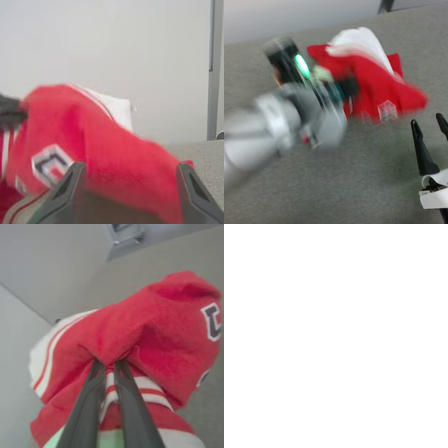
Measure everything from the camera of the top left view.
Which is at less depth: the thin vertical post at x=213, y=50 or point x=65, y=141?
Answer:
point x=65, y=141
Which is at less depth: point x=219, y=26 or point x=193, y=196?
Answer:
point x=193, y=196
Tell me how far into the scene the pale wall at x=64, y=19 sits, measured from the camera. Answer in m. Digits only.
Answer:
0.563
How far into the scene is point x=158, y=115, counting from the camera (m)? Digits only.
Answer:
0.619
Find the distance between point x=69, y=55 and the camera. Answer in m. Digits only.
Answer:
0.589
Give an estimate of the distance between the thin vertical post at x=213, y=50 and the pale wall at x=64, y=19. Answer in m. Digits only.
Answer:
0.363
